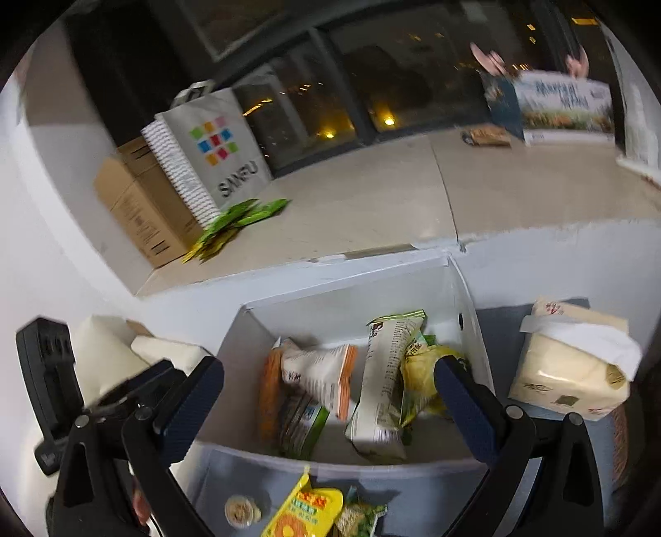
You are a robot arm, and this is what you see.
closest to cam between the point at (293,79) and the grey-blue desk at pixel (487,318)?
grey-blue desk at pixel (487,318)
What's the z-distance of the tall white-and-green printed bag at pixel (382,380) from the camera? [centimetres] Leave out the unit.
23.5
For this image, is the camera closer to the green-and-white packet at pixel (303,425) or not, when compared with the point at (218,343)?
yes
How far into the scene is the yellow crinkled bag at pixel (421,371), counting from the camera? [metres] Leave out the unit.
0.220
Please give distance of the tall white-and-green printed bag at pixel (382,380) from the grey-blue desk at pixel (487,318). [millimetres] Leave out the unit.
185
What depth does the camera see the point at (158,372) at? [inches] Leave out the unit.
7.6
